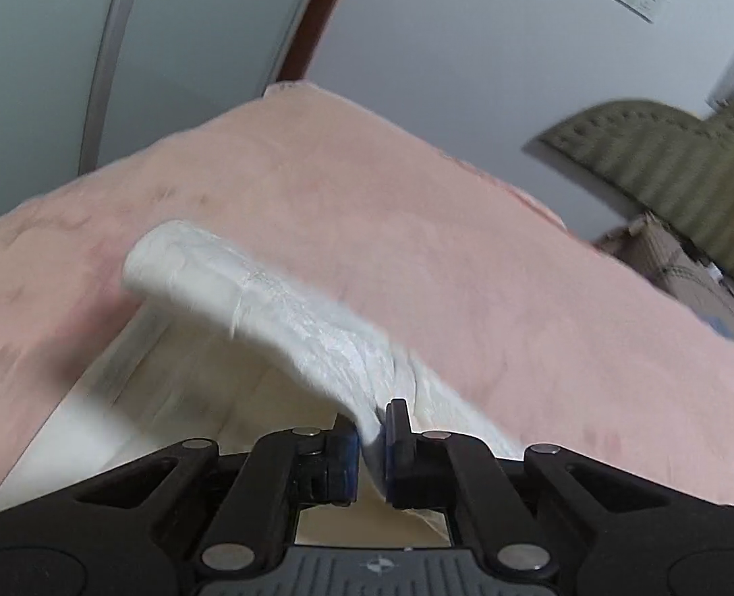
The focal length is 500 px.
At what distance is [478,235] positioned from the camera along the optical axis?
0.532 metres

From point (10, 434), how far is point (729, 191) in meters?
1.708

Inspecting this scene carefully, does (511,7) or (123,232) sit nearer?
(123,232)

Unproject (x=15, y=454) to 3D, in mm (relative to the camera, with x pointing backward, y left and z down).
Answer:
(-170, 154, 69)

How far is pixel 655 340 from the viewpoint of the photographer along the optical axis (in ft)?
1.844

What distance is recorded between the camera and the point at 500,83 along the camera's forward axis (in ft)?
4.556

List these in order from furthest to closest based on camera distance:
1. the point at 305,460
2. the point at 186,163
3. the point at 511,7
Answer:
the point at 511,7, the point at 186,163, the point at 305,460

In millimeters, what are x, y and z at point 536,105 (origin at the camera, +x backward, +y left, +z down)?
(-1381, -515, -588)

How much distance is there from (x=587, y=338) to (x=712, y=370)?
28.1 centimetres

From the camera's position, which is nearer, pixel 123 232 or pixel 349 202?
pixel 123 232

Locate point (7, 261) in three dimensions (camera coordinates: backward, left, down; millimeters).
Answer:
(-240, 214, -21)

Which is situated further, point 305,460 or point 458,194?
point 458,194

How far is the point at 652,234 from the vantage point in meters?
1.260

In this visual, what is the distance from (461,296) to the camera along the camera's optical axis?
0.429 m

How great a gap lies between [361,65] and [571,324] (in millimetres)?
1306

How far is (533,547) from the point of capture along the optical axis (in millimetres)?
62

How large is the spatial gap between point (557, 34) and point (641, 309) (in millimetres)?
1047

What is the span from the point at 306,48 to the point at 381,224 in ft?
4.180

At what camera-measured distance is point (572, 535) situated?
0.067 meters

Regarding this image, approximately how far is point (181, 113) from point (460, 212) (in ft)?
2.605

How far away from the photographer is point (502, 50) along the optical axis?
1.339 metres

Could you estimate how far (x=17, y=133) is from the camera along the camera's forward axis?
1.889ft

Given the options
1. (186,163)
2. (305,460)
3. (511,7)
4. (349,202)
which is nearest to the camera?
(305,460)
